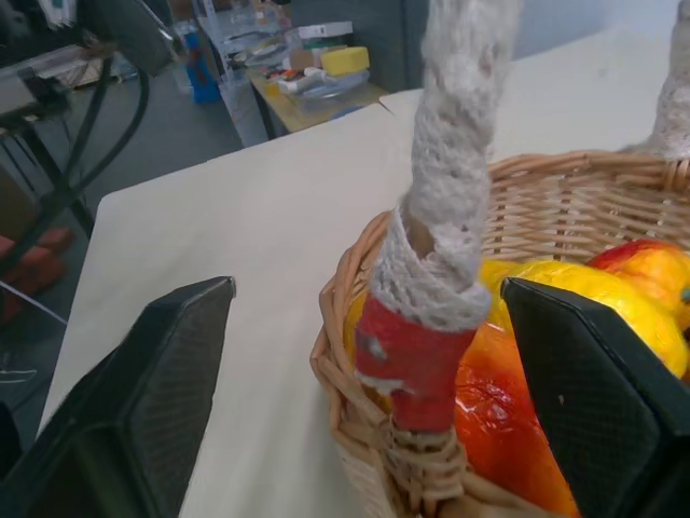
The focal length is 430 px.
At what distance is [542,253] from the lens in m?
0.254

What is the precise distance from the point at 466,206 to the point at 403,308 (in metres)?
0.022

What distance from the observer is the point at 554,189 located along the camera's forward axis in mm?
238

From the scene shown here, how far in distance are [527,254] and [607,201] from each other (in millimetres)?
52

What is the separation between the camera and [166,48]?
0.140 metres

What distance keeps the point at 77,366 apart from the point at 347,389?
0.266 m

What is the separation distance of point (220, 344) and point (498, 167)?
17.6 cm

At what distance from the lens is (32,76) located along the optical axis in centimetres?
12.6

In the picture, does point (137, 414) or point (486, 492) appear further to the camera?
point (486, 492)

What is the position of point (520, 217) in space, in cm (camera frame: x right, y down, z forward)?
(10.4, -2.4, 24.4)

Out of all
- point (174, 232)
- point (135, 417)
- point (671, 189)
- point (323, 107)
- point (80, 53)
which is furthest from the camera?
point (323, 107)

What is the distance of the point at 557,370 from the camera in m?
0.079

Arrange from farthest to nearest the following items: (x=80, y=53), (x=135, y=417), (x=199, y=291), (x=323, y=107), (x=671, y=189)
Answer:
(x=323, y=107) → (x=671, y=189) → (x=80, y=53) → (x=199, y=291) → (x=135, y=417)

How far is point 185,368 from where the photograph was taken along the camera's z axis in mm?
72

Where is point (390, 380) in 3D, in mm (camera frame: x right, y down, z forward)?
(10, 24, 84)

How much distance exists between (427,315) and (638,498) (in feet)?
0.133

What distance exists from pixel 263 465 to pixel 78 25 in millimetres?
204

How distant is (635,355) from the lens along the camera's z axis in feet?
0.212

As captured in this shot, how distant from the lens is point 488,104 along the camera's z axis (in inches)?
2.77

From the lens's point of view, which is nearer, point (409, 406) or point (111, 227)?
point (409, 406)

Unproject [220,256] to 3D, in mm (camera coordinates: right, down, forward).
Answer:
(-103, -2, 369)

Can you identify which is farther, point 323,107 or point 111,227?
point 323,107

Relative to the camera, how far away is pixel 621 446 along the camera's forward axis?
62 millimetres
